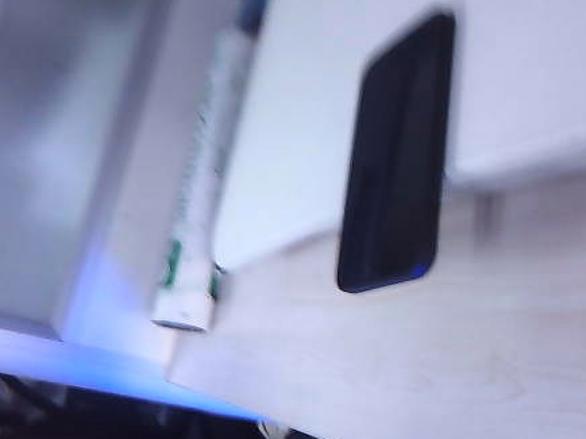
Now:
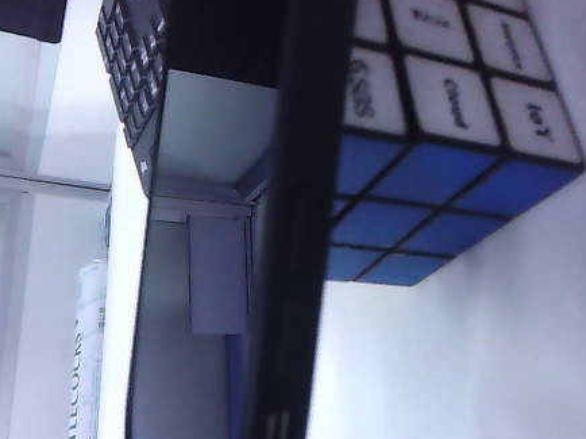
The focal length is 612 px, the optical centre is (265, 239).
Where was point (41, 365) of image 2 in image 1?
[161, 122]
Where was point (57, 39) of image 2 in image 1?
out of view
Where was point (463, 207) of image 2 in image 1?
out of view
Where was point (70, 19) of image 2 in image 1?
out of view
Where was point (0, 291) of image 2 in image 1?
[137, 48]
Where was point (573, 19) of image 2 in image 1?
out of view
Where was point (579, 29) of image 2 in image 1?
out of view
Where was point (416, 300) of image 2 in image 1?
out of view
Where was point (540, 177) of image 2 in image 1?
out of view
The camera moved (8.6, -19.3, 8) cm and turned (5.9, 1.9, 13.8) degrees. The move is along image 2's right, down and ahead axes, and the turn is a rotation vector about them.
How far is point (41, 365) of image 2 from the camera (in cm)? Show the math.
Match in image 1: (161, 122)
Lens distortion: small
With the camera's turn undone = (161, 122) rotated by (-5.9, -1.9, -13.8) degrees = (124, 215)
Disparity in y = 215 - 365 = -150 px
Pixels from centre = 215 - 239 = -24 px
Depth = (focal length * move down - pixels from centre * move ahead) / disparity = (612 * (-19.3) - (-24) * 8) / (-150) = (-11811.6 - (-192)) / (-150) = -11619.6 / (-150) = 77.5 cm
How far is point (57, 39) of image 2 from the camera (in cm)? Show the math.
Match in image 1: out of view, so can't triangulate
Depth ≈ 42.3 cm
